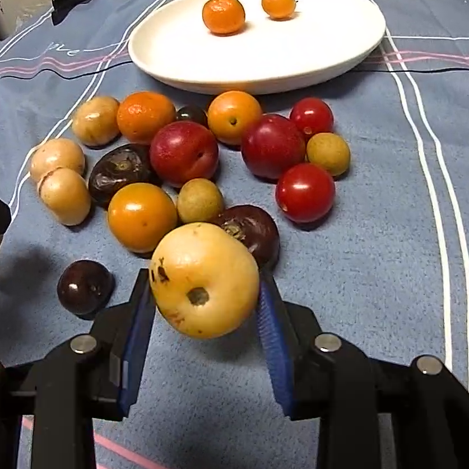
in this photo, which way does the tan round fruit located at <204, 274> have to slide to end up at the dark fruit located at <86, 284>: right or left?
left

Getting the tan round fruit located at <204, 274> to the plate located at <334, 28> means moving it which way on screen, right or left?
right

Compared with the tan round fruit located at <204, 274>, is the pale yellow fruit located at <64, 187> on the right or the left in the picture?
left

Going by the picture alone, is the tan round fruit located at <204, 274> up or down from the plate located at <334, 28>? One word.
down

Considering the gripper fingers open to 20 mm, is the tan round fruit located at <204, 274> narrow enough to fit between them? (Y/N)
N

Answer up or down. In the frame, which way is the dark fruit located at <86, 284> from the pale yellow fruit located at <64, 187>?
down

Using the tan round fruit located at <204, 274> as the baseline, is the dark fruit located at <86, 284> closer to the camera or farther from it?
farther

